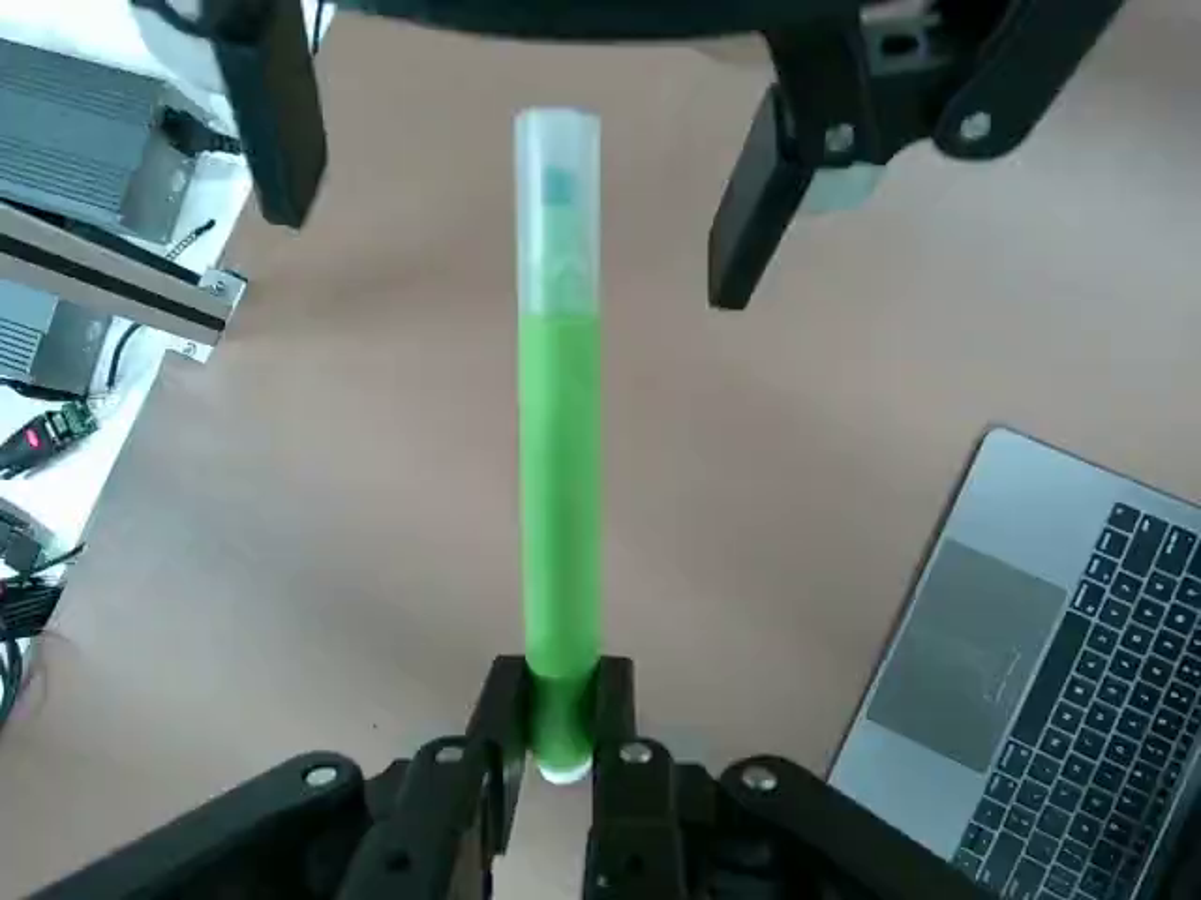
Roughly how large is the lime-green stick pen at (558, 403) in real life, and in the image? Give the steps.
Real size ≈ 12.7 cm
Opposite edges: (556, 109), (562, 782)
Apparent size = √((562 − 556)² + (782 − 109)²) = 673 px
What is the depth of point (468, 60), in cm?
57.0
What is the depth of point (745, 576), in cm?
51.8
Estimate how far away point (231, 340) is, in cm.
58.8
